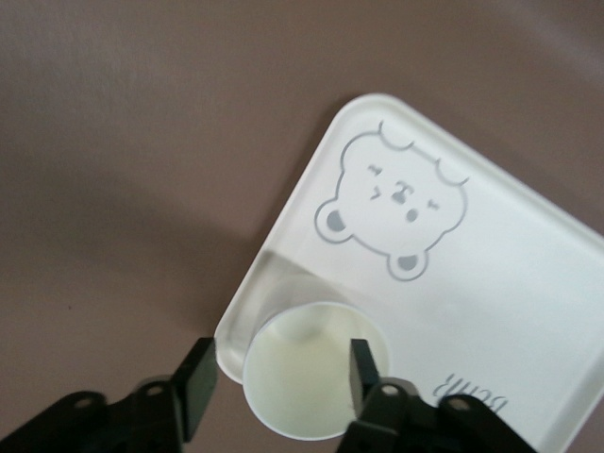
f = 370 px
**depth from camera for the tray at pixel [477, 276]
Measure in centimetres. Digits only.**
27.7

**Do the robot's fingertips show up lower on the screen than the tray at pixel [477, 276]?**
yes

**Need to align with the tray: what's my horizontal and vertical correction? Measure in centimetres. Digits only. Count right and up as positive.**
14.1, 1.8

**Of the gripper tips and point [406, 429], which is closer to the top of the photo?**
the gripper tips

